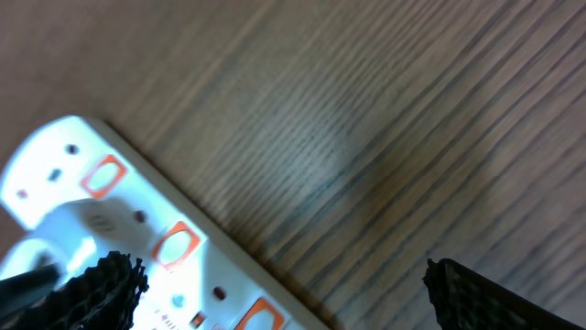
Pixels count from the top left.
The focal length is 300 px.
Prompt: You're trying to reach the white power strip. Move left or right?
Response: left

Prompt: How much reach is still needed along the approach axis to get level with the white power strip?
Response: about 1.2 in

